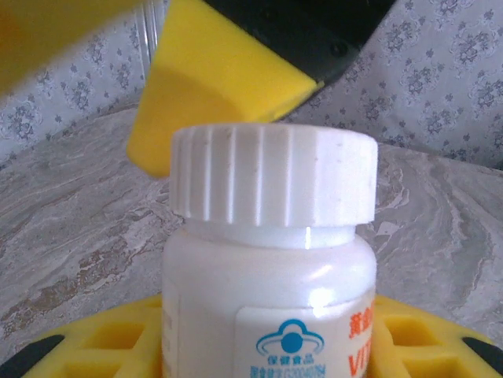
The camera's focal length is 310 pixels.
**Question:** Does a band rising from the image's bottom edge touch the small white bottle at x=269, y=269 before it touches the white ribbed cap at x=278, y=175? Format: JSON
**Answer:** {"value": "yes"}

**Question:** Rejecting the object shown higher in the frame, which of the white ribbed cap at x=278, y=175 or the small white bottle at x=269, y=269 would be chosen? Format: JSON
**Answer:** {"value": "the small white bottle"}

